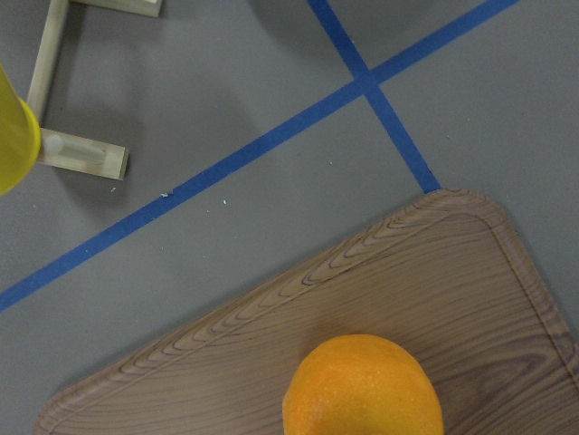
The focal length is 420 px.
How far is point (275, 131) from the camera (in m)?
0.249
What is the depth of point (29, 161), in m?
0.210
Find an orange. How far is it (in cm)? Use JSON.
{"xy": [358, 385], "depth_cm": 18.2}
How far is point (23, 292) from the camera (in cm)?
25.2
